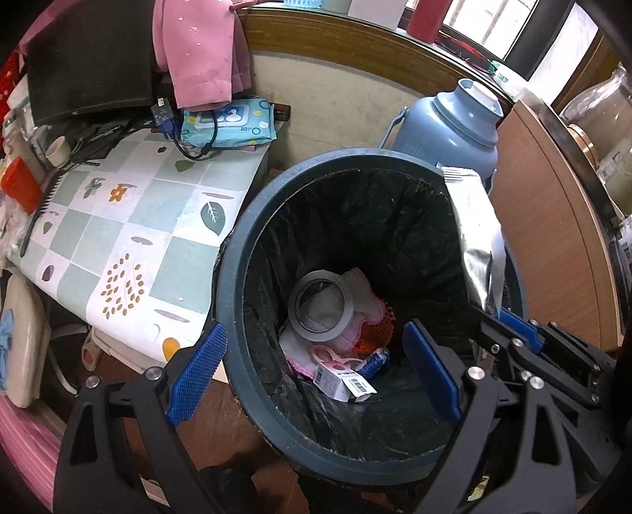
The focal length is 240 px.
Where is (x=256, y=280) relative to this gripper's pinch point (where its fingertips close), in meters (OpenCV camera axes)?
(-0.041, -0.017, 0.040)

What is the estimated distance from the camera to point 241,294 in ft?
0.460

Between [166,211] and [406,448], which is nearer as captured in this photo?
[406,448]

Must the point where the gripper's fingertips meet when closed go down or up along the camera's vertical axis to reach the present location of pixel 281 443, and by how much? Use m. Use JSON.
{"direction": "down", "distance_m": 0.066}

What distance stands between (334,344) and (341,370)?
0.177 feet

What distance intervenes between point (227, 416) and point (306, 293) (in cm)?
81.6

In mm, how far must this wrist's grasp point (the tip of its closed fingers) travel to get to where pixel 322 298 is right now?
211

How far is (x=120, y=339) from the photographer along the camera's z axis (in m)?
0.237

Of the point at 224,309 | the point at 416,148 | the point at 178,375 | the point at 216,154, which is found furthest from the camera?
the point at 216,154

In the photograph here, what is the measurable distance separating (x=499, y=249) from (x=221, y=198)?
0.359m

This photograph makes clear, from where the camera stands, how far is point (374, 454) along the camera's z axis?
0.123 meters

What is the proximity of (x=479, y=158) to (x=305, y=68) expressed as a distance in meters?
0.337

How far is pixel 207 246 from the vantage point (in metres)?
0.316

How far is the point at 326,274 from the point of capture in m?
0.352

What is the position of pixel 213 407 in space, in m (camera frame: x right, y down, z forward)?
(-0.412, 0.620, 0.792)

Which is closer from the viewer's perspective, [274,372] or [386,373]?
[274,372]

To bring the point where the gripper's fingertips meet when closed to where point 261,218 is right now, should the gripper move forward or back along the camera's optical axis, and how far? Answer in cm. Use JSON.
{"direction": "forward", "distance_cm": 2.6}

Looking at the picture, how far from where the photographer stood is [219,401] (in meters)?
0.807

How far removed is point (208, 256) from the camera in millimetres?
310

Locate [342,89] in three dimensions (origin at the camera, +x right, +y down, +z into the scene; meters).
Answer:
(0.054, -0.318, 0.379)

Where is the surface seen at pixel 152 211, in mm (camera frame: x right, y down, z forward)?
(-261, -73, 324)

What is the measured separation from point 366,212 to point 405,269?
11.4 centimetres

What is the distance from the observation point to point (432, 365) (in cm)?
7.6

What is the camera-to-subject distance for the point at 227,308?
128 mm

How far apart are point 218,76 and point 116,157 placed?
0.304 meters

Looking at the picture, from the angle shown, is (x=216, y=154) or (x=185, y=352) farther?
(x=216, y=154)

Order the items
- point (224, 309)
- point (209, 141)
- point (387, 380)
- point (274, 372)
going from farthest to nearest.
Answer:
point (209, 141), point (387, 380), point (274, 372), point (224, 309)
